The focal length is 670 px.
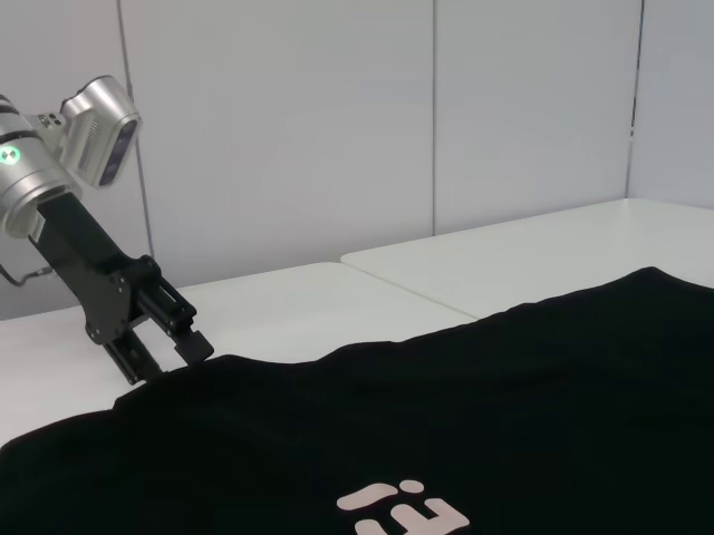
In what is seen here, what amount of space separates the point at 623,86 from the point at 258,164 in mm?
621

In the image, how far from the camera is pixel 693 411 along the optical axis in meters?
0.463

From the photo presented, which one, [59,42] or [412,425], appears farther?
[59,42]

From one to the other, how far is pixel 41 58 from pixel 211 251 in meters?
0.283

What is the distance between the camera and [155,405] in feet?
1.602

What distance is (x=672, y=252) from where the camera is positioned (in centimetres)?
84.9

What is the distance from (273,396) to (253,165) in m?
0.423

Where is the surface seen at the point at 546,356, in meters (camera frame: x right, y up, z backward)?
(0.151, -0.072, -0.560)

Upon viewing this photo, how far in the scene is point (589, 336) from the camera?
59.6 centimetres

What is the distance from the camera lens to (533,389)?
50.3cm

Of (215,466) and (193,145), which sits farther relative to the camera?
(193,145)

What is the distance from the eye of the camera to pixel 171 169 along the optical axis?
0.807 metres

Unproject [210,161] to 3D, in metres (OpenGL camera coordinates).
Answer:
(-0.186, 0.131, -0.825)

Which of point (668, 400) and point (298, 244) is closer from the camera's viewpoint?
point (668, 400)

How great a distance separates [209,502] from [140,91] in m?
0.537

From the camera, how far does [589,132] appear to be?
1090mm

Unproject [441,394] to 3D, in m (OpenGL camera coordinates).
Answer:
(0.057, -0.093, -0.500)

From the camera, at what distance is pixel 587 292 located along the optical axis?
2.331 feet

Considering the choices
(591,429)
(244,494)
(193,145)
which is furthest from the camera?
(193,145)

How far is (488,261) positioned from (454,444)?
0.439 m

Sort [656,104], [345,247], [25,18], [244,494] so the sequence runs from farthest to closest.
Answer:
[656,104] → [345,247] → [25,18] → [244,494]

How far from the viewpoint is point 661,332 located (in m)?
0.599

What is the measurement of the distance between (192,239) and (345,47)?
30.9cm
